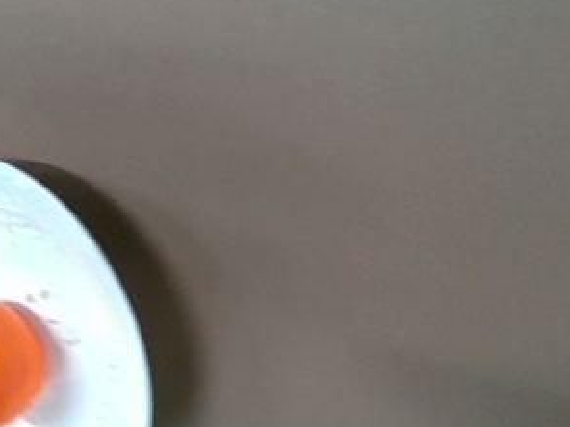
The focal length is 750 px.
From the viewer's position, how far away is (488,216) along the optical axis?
0.306 m

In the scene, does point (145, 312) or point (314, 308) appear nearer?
point (314, 308)

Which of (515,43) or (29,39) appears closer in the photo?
(515,43)

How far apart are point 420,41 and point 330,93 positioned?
0.042 meters

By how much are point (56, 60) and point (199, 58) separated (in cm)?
8.7

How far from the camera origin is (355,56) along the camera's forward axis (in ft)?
1.023

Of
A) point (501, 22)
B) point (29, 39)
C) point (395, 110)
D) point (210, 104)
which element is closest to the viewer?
point (501, 22)

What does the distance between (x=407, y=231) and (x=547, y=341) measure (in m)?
0.067

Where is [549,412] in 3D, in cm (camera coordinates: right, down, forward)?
(10.3, 7.9, 31.4)

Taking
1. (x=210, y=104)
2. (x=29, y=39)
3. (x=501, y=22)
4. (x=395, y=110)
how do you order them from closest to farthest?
(x=501, y=22), (x=395, y=110), (x=210, y=104), (x=29, y=39)

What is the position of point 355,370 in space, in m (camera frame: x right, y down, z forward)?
(0.030, 0.071, 0.346)

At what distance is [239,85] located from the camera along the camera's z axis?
33.6 centimetres

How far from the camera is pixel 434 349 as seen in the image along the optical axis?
32.8 cm

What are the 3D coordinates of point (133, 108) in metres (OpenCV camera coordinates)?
(-0.075, -0.052, 0.363)

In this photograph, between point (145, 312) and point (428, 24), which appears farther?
point (145, 312)

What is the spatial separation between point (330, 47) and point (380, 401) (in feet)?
0.516

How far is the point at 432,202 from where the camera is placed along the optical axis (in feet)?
1.030

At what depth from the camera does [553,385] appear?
0.312 metres

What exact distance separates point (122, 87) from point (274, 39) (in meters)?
0.086

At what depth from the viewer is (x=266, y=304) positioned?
1.173 feet

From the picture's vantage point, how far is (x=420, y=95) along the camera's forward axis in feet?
1.001

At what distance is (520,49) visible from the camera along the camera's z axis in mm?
287
